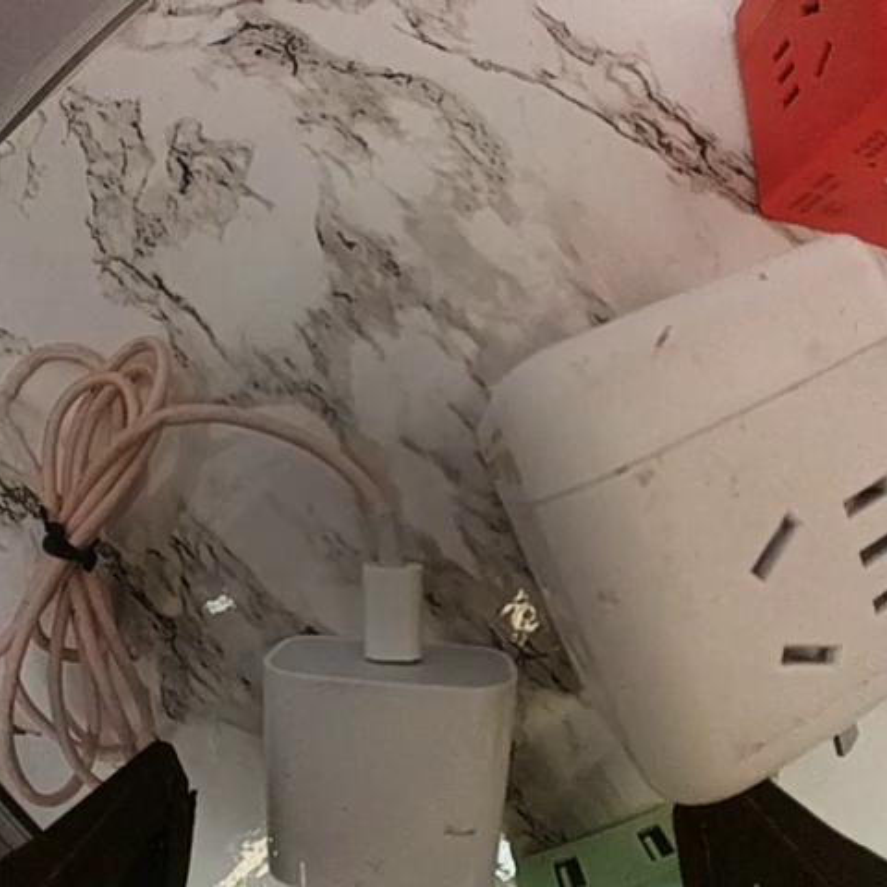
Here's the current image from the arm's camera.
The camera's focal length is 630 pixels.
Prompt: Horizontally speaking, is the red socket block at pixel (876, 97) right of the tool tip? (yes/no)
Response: yes

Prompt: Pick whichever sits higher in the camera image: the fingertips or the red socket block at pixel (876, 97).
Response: the red socket block at pixel (876, 97)

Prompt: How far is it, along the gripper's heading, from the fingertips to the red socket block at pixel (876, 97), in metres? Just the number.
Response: 0.025

